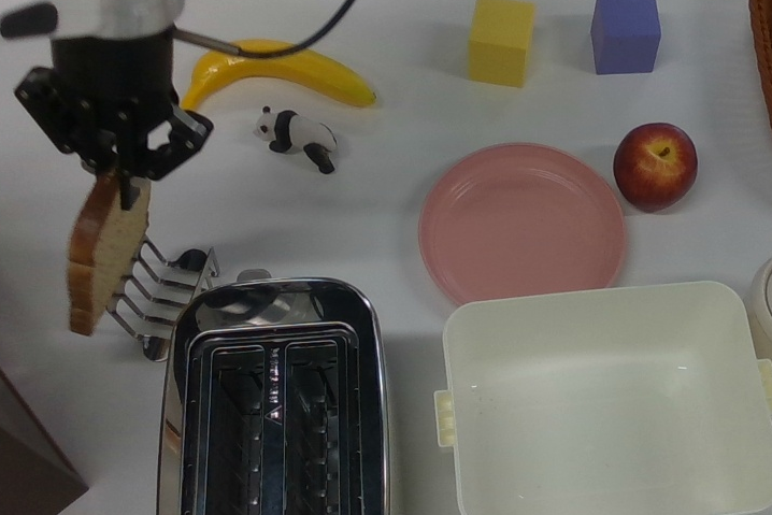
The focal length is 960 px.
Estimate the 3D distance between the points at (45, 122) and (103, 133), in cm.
3.8
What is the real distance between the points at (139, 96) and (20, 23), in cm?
9.3
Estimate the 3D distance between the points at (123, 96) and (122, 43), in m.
0.039
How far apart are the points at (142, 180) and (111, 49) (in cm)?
14.3
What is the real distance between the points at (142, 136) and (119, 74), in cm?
7.3
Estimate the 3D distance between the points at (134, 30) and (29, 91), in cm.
12.8
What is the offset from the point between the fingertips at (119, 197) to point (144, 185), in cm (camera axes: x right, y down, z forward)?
2.3, -0.8, -1.1
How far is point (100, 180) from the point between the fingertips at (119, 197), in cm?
2.8
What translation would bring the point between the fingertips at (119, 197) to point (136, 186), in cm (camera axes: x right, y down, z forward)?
2.0, -0.6, -2.0
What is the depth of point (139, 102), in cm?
64.4
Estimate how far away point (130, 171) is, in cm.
69.1
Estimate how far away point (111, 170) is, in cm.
71.5
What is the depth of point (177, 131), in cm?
66.7
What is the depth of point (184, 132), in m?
0.666
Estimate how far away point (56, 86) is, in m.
0.644
